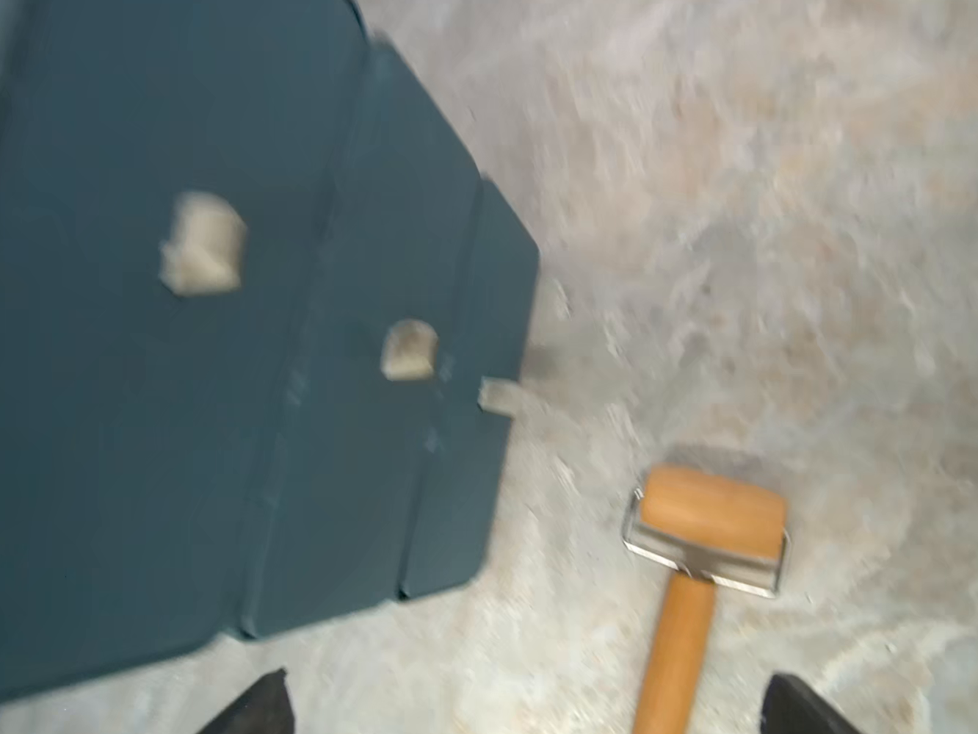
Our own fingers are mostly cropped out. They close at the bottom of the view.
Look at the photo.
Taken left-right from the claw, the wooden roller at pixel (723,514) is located 7.9 cm to the right.
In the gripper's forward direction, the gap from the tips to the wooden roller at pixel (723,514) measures 11.4 cm.
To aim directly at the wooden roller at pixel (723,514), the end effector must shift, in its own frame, down.
